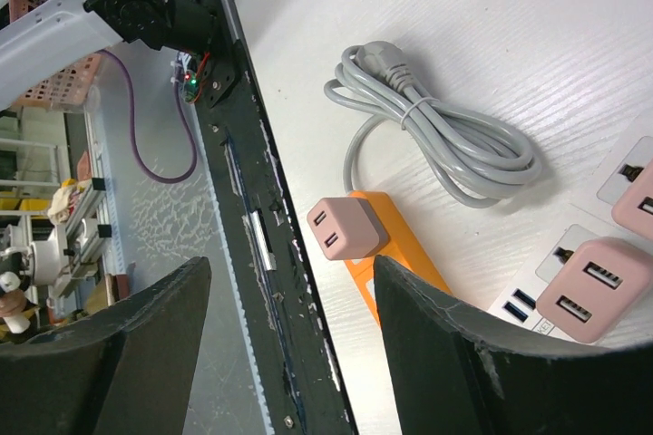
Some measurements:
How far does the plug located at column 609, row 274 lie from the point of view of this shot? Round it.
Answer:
About 6 inches from the camera.
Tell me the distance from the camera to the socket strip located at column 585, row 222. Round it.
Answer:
8 inches from the camera.
